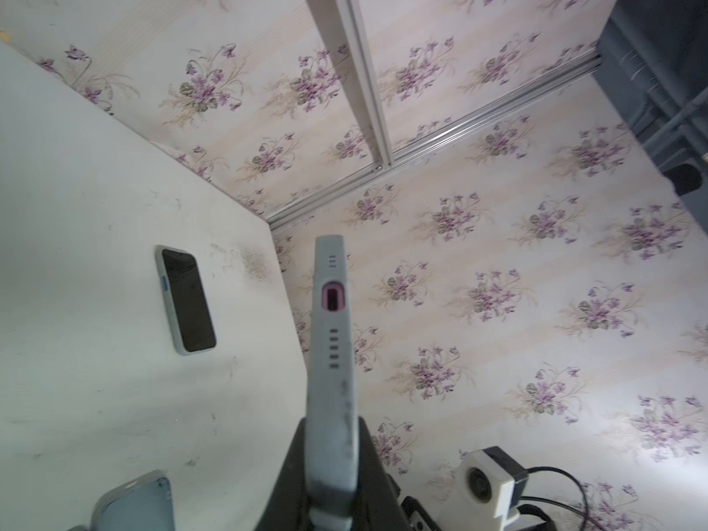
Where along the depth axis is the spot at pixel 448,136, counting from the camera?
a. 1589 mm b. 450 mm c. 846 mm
c
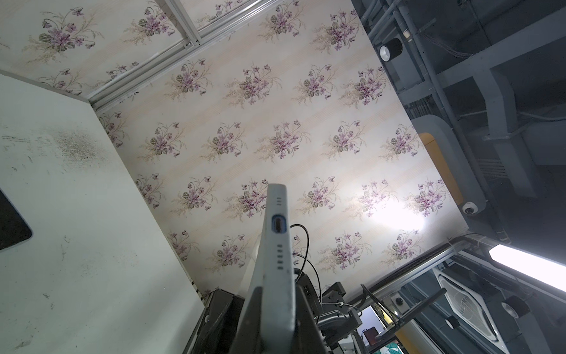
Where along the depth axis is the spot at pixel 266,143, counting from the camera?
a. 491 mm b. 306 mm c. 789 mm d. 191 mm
c
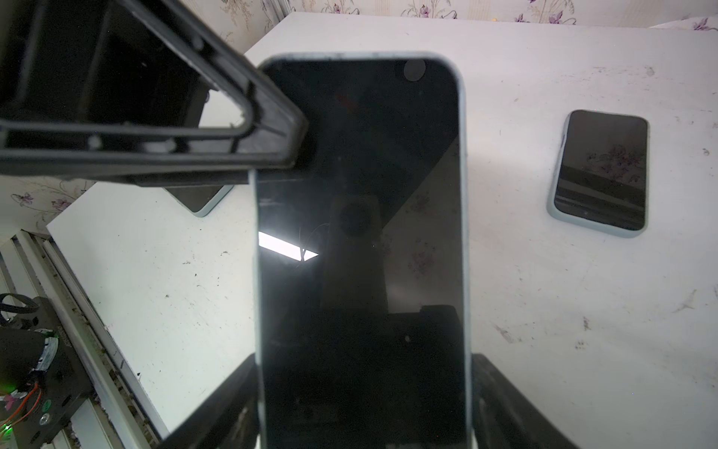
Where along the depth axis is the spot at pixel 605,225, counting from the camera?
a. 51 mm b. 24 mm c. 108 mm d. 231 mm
d
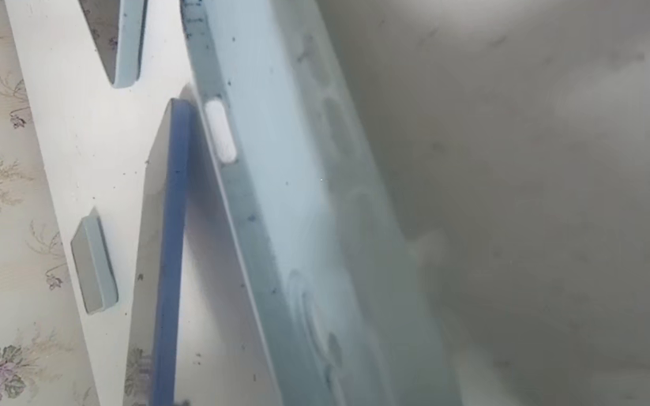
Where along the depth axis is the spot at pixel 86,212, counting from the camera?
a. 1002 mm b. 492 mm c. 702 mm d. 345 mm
b
